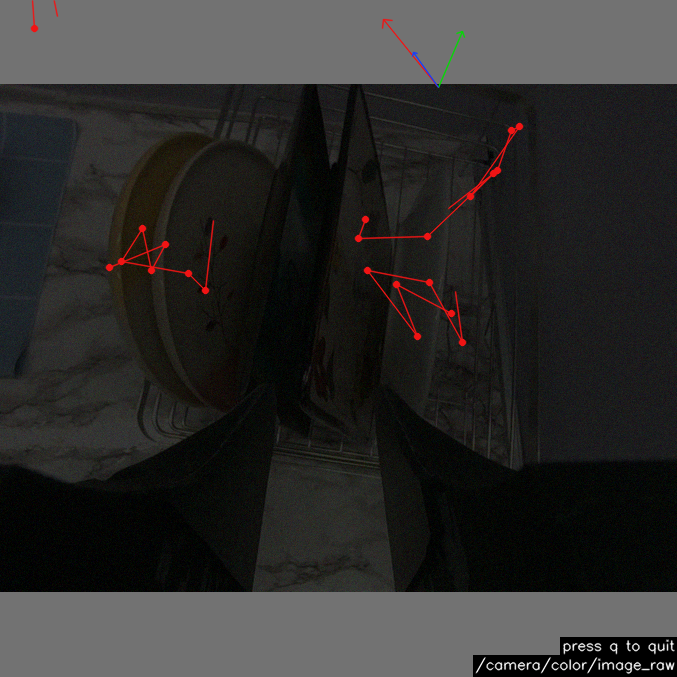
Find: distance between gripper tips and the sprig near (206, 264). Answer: 6.8 in
